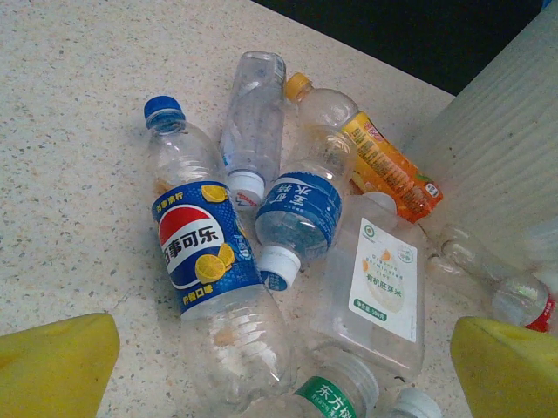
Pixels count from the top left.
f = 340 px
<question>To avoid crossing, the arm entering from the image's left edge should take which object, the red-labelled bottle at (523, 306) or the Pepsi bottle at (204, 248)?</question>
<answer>the Pepsi bottle</answer>
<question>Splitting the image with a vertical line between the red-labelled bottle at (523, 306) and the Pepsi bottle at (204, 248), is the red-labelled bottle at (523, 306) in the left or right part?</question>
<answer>right</answer>
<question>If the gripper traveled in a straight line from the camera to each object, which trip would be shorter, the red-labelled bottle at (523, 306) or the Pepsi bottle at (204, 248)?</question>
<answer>the Pepsi bottle</answer>
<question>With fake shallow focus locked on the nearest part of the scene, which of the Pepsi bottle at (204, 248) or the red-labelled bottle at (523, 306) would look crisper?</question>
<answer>the Pepsi bottle</answer>
